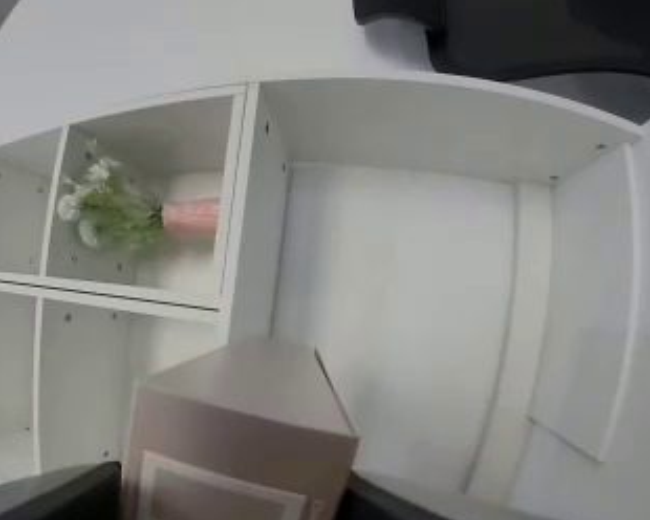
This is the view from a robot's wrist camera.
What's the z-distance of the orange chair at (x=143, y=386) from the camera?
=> There isn't an orange chair in this view.
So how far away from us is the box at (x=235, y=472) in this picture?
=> 6.1 centimetres
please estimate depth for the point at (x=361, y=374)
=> 56.7 centimetres
